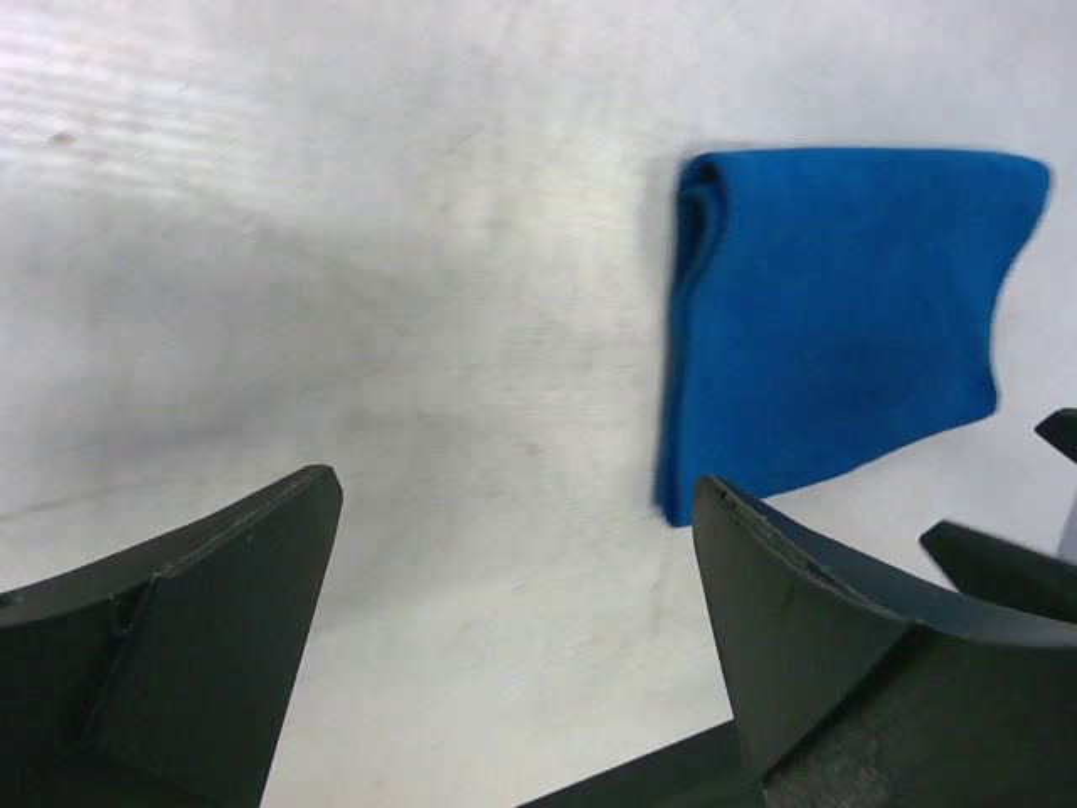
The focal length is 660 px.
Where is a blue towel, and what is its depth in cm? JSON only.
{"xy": [843, 270], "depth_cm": 32.6}
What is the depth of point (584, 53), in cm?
23.2
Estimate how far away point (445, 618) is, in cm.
26.3
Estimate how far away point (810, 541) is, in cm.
10.1
